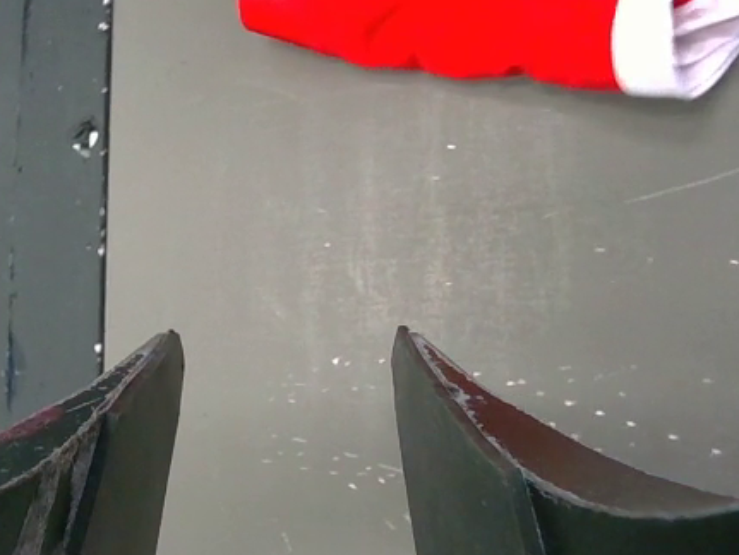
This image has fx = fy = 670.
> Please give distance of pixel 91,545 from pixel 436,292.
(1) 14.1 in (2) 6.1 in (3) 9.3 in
3
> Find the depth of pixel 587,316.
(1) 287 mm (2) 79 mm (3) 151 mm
1
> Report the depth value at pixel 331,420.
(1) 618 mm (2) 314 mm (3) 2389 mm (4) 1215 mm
2
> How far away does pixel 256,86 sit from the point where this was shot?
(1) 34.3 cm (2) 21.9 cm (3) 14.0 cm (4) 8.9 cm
1
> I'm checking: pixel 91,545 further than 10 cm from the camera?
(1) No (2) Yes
1
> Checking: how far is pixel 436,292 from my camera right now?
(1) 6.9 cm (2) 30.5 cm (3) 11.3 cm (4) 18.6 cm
2
